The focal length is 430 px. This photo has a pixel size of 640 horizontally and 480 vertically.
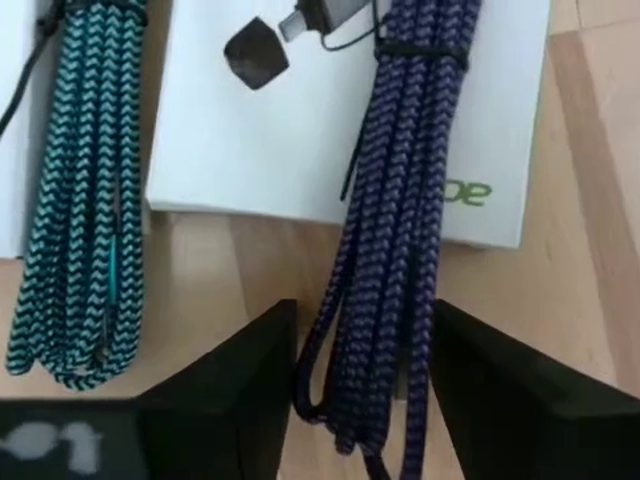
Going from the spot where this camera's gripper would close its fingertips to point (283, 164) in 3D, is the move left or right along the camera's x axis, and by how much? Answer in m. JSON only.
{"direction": "left", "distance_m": 0.019}

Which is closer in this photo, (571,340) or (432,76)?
(432,76)

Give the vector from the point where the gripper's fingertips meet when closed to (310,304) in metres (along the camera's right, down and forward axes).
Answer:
(-0.014, -0.004, 0.000)

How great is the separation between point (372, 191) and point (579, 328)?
6.9 cm

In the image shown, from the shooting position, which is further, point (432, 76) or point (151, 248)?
point (151, 248)

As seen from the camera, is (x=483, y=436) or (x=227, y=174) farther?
(x=227, y=174)

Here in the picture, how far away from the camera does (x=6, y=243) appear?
0.10 m

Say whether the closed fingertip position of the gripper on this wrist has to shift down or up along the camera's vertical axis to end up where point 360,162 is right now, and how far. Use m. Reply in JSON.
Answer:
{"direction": "up", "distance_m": 0.036}

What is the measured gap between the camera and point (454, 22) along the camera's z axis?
87 millimetres

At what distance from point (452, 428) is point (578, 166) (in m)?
0.07

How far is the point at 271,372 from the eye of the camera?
2.94 inches

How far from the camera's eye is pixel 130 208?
0.315ft

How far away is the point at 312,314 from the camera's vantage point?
0.359 ft

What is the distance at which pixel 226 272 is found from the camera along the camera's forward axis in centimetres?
11.0

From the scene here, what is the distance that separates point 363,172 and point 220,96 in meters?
0.04

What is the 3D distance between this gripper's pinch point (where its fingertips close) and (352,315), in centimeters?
2.6

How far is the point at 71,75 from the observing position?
0.09 metres

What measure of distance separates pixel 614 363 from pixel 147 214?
124mm

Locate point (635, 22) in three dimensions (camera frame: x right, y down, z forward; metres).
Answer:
(0.081, -0.056, 0.110)

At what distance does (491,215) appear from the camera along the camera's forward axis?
9.5 centimetres

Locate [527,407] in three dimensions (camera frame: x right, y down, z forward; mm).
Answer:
(30, 24, 61)

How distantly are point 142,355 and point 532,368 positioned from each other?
0.295 feet

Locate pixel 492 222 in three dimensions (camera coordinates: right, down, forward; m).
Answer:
(0.038, -0.004, 0.095)

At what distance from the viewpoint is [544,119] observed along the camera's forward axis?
110 mm
